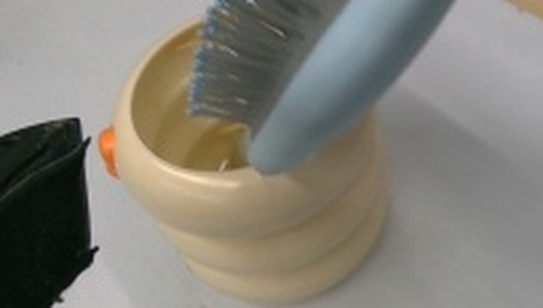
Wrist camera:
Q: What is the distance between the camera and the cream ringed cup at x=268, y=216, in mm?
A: 198 millimetres, roughly.
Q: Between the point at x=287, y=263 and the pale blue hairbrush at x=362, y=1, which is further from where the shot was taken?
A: The point at x=287, y=263 sits farther back.
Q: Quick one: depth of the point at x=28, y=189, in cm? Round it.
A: The depth is 7 centimetres.
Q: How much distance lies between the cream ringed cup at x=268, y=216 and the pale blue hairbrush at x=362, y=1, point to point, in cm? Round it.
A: Estimated: 12 centimetres.
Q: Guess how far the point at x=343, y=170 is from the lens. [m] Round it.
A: I'd say 0.20 metres.
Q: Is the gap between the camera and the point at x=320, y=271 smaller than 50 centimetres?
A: Yep.
